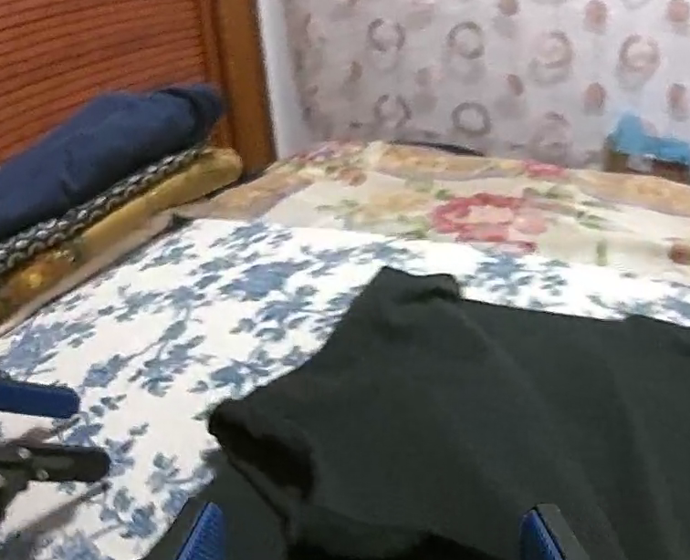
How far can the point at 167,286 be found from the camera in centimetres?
43.1

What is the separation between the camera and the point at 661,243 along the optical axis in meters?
1.010

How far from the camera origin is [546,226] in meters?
1.104

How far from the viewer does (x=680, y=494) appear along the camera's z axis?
7.03 inches

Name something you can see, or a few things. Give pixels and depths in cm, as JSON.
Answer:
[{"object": "black T-shirt", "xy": [568, 451], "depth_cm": 20.5}]

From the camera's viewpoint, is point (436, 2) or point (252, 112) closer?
point (436, 2)

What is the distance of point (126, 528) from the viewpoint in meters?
0.227

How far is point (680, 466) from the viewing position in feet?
0.629

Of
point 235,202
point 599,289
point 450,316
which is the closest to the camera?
point 450,316

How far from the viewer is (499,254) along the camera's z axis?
418 millimetres

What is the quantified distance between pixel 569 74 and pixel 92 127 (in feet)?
6.040

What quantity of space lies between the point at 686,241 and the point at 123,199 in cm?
104.7

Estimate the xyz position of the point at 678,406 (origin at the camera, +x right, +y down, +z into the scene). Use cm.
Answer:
(15.5, 5.4, 22.3)

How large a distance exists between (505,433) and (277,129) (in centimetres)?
248.7

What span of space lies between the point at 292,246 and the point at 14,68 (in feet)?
2.735

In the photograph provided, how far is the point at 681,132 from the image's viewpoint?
68.01 inches

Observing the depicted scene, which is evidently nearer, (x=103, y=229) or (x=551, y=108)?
(x=103, y=229)

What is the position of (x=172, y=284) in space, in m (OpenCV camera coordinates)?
(-0.137, 0.001, 0.434)
